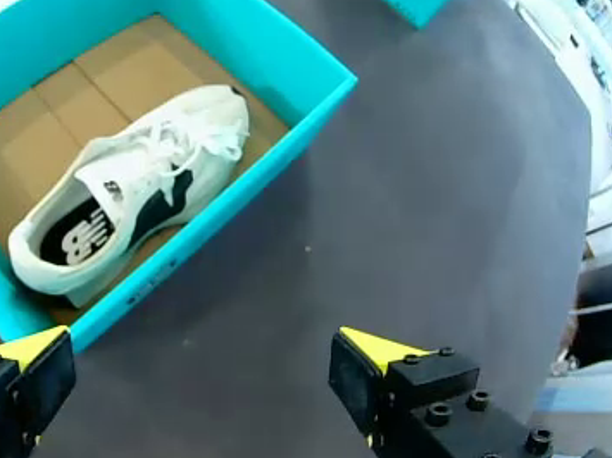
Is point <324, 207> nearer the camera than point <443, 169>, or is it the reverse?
point <324, 207>
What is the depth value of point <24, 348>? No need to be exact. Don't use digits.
seventy-three millimetres
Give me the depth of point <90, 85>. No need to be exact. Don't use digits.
three hundred sixty millimetres
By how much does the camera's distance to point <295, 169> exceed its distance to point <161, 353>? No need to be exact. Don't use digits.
one hundred eight millimetres
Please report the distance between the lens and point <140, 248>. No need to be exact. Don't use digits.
three hundred forty-seven millimetres
